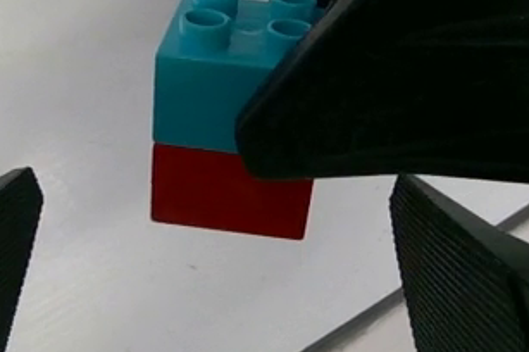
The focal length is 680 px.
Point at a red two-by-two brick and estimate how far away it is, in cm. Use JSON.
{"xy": [209, 190], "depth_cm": 13.2}
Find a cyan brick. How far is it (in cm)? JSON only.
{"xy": [224, 40], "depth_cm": 12.4}
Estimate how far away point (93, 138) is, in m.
0.296
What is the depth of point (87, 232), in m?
0.303
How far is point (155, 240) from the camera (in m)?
0.315
